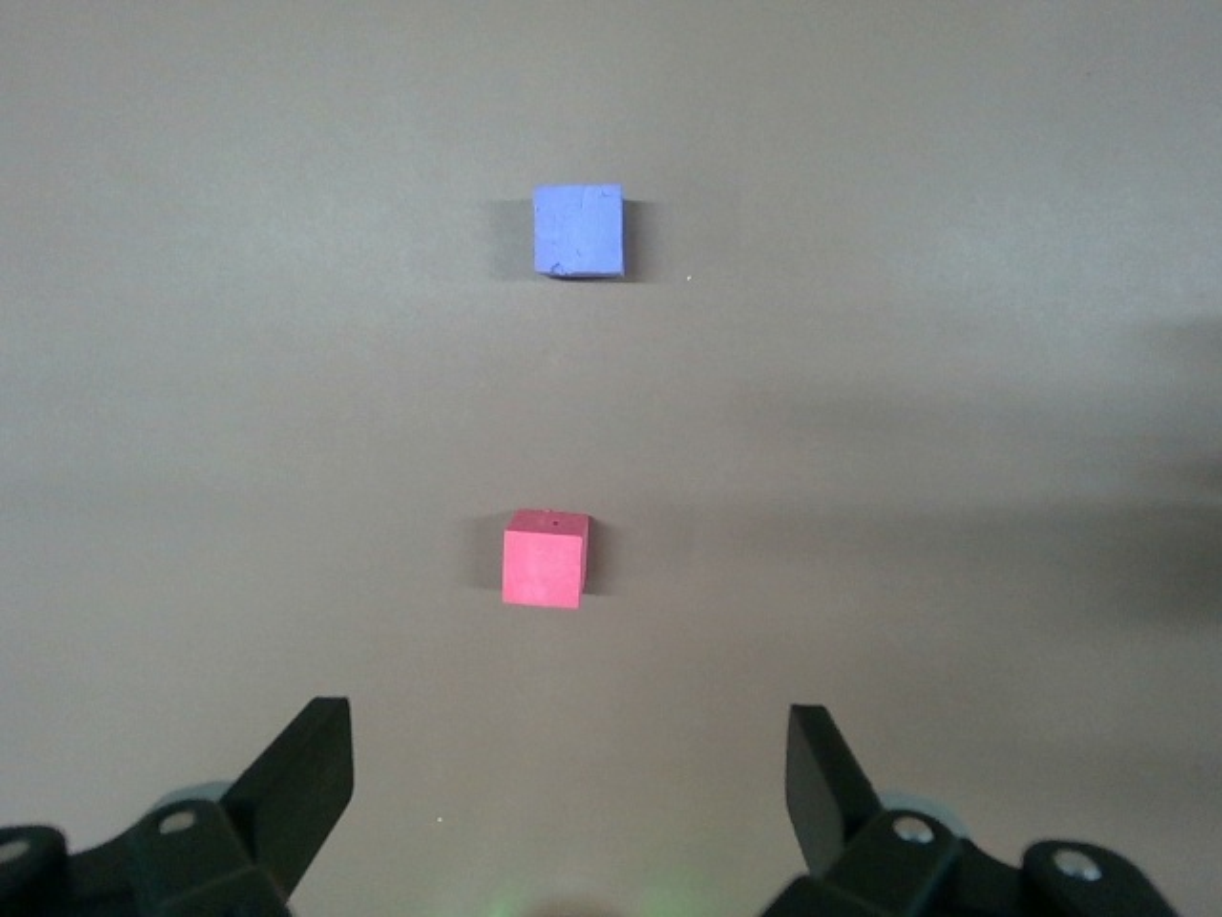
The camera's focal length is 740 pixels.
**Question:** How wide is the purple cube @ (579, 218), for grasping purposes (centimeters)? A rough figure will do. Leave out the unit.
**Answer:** 6

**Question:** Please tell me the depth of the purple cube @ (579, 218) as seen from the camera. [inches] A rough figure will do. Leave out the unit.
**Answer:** 20

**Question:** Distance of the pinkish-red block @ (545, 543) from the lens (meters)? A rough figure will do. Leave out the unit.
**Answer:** 0.56

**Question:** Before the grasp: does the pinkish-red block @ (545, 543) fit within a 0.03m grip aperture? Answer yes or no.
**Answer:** no

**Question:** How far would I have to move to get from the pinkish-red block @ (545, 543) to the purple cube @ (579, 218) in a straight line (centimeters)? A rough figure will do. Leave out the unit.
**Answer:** 24

